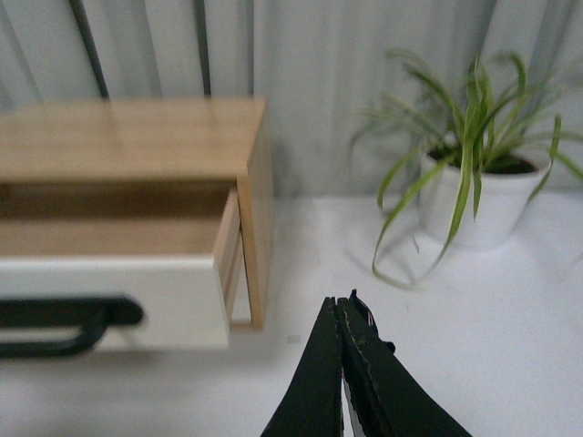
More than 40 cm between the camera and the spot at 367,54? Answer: yes
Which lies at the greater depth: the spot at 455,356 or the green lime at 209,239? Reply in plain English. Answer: There isn't a green lime in this view.
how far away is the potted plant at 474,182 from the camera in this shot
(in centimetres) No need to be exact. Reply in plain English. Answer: About 46 cm.
